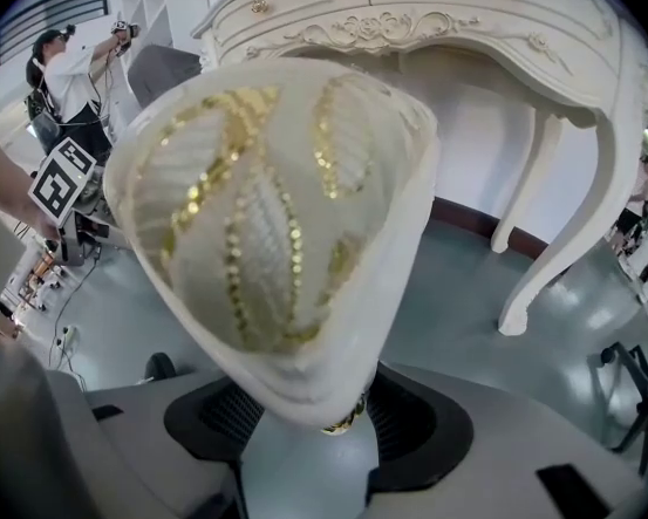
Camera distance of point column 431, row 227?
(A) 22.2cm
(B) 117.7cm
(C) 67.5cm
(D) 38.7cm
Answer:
(C)
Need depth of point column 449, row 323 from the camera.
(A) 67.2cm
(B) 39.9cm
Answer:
(B)
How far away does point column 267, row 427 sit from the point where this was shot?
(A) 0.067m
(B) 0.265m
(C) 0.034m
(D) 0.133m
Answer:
(B)
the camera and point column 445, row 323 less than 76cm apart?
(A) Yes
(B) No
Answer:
(A)
